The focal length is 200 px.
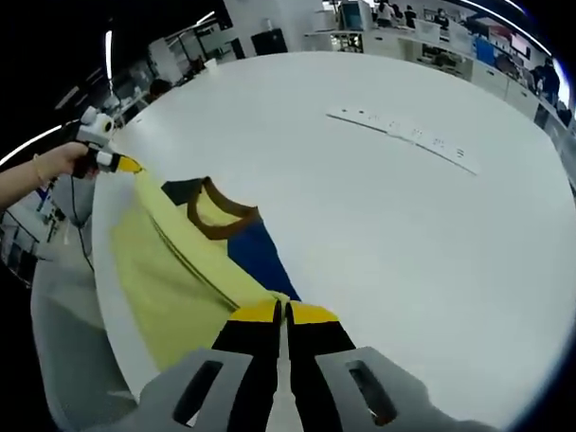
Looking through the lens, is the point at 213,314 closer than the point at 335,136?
Yes

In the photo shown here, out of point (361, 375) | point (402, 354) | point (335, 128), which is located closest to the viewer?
point (361, 375)

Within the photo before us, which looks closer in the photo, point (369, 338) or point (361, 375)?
point (361, 375)

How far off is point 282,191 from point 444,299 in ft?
0.758

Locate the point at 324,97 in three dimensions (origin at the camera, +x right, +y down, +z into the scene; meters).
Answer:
(0.085, -0.273, 0.398)

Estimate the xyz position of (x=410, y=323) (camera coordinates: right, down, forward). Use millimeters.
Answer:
(112, 98, 138)

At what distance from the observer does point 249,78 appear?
25.51 inches

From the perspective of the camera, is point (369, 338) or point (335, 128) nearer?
point (369, 338)

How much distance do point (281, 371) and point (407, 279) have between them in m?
0.146

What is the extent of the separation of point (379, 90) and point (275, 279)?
0.473 m

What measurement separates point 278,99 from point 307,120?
0.162m

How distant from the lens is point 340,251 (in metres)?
0.198

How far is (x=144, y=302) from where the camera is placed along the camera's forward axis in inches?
7.89

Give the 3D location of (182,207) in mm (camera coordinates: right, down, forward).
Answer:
(-165, -12, 284)

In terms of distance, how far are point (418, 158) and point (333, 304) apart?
0.232 m

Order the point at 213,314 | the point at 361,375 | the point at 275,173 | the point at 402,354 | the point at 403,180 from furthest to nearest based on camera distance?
the point at 275,173
the point at 403,180
the point at 213,314
the point at 402,354
the point at 361,375

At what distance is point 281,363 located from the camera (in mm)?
147

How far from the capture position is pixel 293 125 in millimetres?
350

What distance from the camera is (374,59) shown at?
55.3 cm

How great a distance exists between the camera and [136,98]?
3510mm

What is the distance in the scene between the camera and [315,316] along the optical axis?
0.087 meters

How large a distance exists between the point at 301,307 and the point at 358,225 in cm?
13.7

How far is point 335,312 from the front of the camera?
16.5 cm
